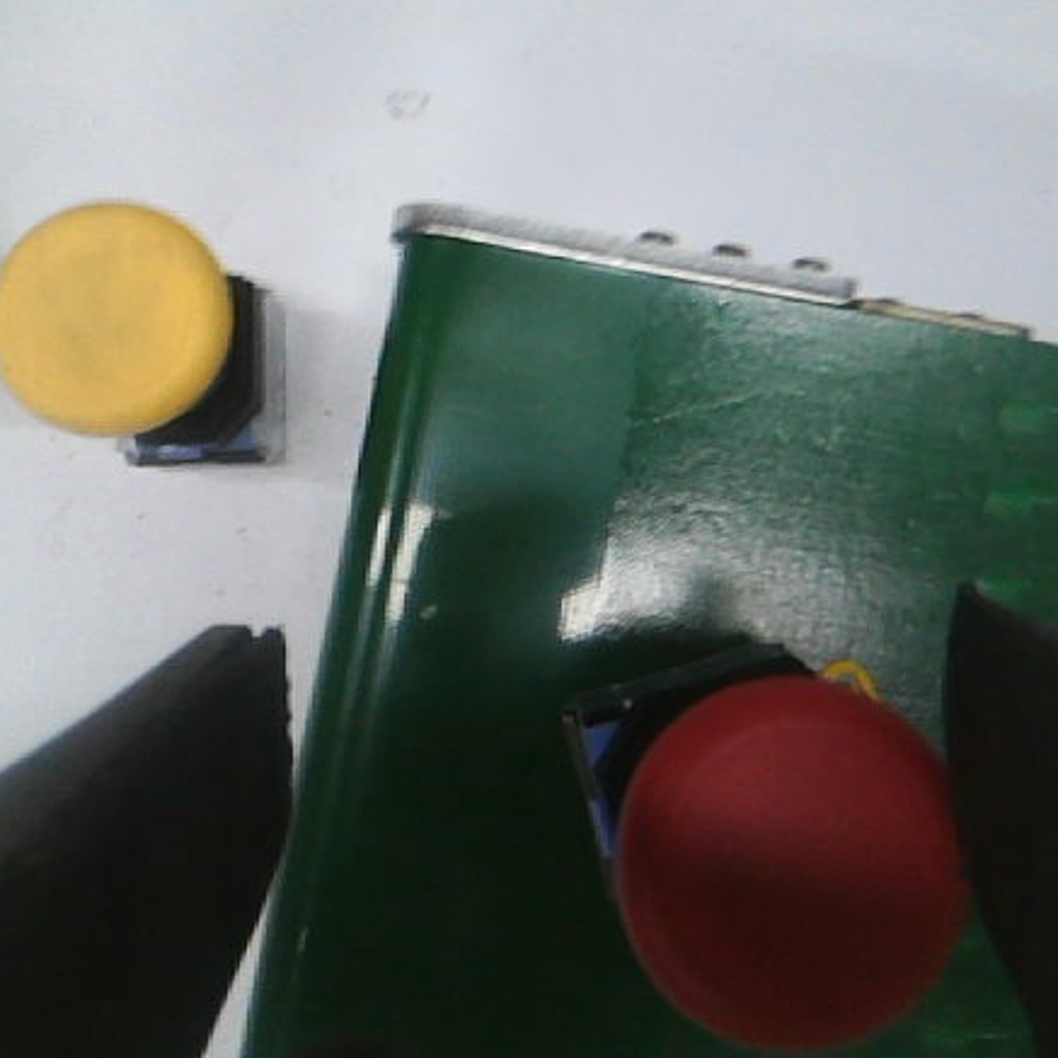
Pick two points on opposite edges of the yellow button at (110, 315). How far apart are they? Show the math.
Physical span ≈ 3.7 cm
Opposite edges: (110, 204), (110, 434)
Span in pixels = 434 − 204 = 230 px
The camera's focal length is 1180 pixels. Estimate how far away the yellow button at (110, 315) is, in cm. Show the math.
Depth = focal length × physical span / span in pixels = 1180 × 3.7 / 230 = 19.0 cm
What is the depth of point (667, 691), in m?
0.194
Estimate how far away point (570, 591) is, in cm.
20.0
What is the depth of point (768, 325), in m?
0.206
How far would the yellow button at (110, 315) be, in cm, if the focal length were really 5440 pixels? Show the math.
Depth = focal length × physical span / span in pixels = 5440 × 3.7 / 230 = 87.5 cm
